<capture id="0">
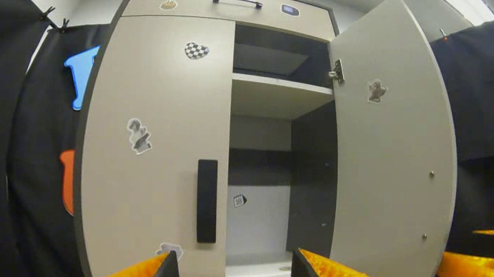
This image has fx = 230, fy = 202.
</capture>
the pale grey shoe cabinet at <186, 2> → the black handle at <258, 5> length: 6.2 inches
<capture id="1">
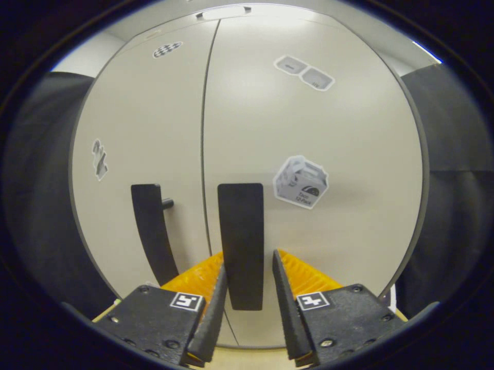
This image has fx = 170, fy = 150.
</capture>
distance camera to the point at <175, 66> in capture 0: 14.2 inches
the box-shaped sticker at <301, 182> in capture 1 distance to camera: 5.3 inches
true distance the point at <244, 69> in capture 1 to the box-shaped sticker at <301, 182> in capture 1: 5.6 inches
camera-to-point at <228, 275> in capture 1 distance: 4.6 inches
